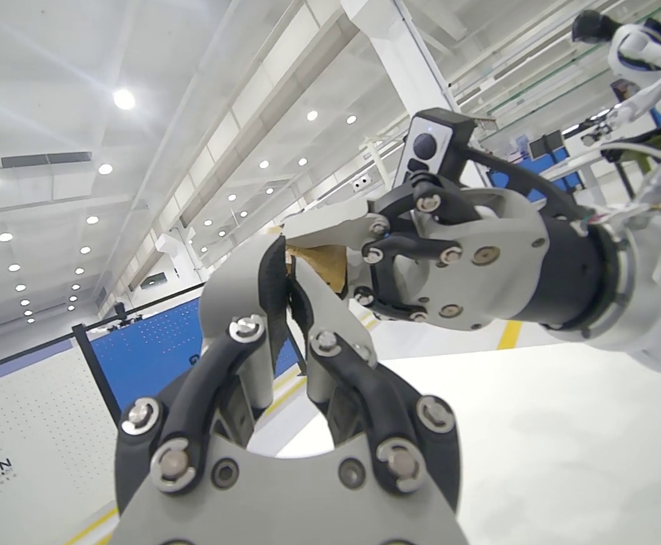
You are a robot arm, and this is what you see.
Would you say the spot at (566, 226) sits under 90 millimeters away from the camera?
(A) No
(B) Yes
(A)
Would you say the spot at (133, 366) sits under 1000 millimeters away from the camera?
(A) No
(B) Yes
(A)
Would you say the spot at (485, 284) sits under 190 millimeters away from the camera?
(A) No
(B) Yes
(B)
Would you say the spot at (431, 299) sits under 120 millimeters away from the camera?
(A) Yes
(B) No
(B)
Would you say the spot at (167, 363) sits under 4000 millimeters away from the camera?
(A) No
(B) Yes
(B)
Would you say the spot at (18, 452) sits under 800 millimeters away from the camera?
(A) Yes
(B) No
(B)
